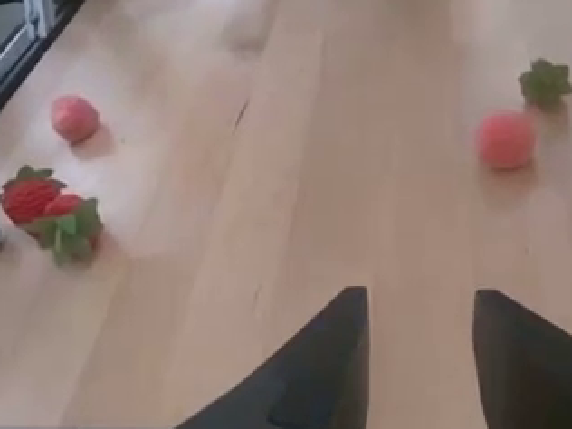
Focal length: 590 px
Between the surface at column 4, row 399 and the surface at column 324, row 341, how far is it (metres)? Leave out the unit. 0.267
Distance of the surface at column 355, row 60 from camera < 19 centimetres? No.
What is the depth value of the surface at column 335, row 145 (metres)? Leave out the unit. 0.355
